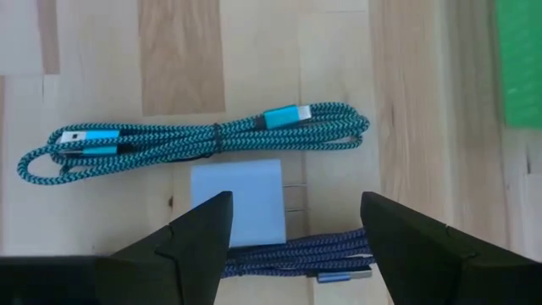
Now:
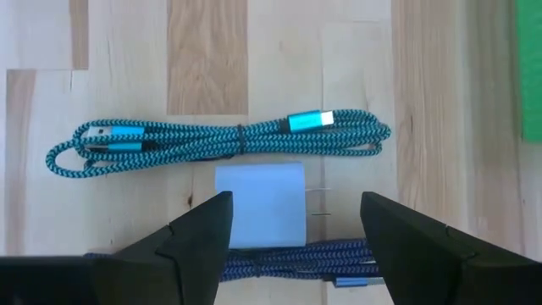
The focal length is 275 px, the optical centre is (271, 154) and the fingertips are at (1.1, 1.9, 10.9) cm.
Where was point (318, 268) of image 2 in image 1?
[300, 264]
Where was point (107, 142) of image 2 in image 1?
[81, 147]
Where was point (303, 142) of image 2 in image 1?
[281, 138]
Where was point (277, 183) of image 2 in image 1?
[253, 181]
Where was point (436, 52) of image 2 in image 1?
[415, 40]
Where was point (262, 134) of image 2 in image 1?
[238, 131]
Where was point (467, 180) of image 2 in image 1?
[450, 169]
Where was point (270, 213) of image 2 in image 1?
[250, 212]
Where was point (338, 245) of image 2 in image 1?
[319, 240]
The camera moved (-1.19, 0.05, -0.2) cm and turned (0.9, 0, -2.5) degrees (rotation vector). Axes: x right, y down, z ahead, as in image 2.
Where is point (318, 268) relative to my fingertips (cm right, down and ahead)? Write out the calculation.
Match in image 1: (300, 264)
Lens distortion: small
With the camera's turn undone = (300, 264) rotated by (-0.9, 0, 2.5) degrees = (295, 270)
Disparity in x = 295 − 318 = -23 px
Pixels from centre = 295 − 271 = 24 px
Depth = (focal length × move right − pixels from centre × move ahead) ÷ disparity = (275 × (-1.19) − 24 × (-0.2)) ÷ (-23) = (-327.25 − (-4.8)) ÷ (-23) = -322.45 ÷ (-23) = 14.0 cm
Right of the camera = (x − centre x) × depth ÷ focal length = (318 − 271) × 14.0 ÷ 275 = 2.4 cm
Down from the camera = (y − centre y) × depth ÷ focal length = (268 − 154) × 14.0 ÷ 275 = 5.8 cm
From the fingertips = (right, down, depth) − fingertips = (2.4, 5.8, 14.0) − (1.1, 1.9, 10.9) = (1.3, 3.9, 3.1) cm
Between the fingers? no
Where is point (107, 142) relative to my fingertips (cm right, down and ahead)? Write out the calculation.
Match in image 1: (81, 147)
Lens distortion: small
With the camera's turn undone = (81, 147) rotated by (-0.9, 0, 2.5) degrees = (81, 143)
Disparity in x = 81 − 107 = -26 px
Pixels from centre = 81 − 271 = -190 px
Depth = (focal length × move right − pixels from centre × move ahead) ÷ disparity = (275 × (-1.19) − (-190) × (-0.2)) ÷ (-26) = (-327.25 − 38) ÷ (-26) = -365.25 ÷ (-26) = 14.0 cm
Right of the camera = (x − centre x) × depth ÷ focal length = (107 − 271) × 14.0 ÷ 275 = -8.3 cm
Down from the camera = (y − centre y) × depth ÷ focal length = (142 − 154) × 14.0 ÷ 275 = -0.6 cm
From the fingertips = (right, down, depth) − fingertips = (-8.3, -0.6, 14.0) − (1.1, 1.9, 10.9) = (-9.4, -2.5, 3.1) cm
Between the fingers? no
